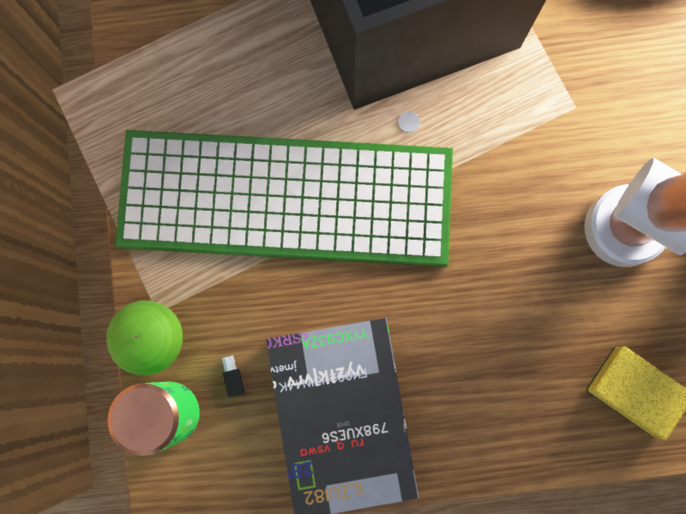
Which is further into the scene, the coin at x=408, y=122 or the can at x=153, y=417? The coin
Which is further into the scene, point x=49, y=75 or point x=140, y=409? Point x=49, y=75
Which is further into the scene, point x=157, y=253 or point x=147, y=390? Point x=157, y=253
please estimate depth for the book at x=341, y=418 ~88.3 cm
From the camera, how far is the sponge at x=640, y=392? ~88.5 cm
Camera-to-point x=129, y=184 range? ~93.3 cm
